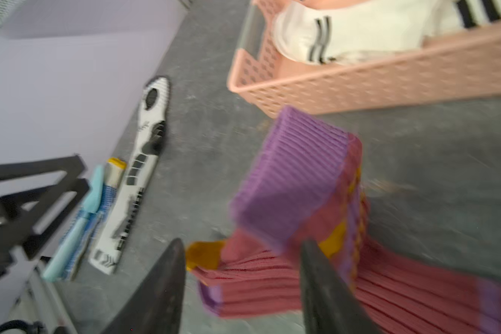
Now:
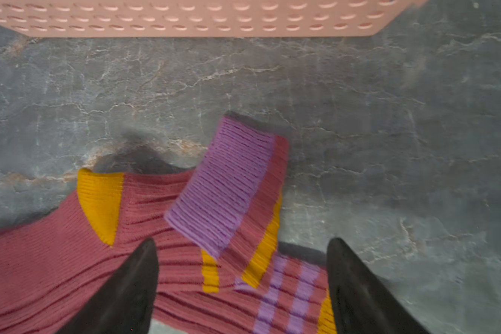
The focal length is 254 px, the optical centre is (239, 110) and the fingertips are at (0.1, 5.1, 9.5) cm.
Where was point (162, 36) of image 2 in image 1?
[355, 109]
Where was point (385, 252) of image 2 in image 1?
out of view
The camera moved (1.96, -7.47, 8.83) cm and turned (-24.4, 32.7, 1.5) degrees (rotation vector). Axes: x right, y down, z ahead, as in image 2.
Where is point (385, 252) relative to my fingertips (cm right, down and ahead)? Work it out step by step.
Match in image 1: out of view, so can't triangulate
Depth by eye ≈ 16.3 cm
Right of the camera ≈ 9.4 cm
Down from the camera ≈ 8.5 cm
Offset = (right, down, depth) − fingertips = (9.4, 8.5, 16.3) − (0.1, 5.1, 9.5) = (9.3, 3.4, 6.8) cm
Would closing now pinch that exact spot? no
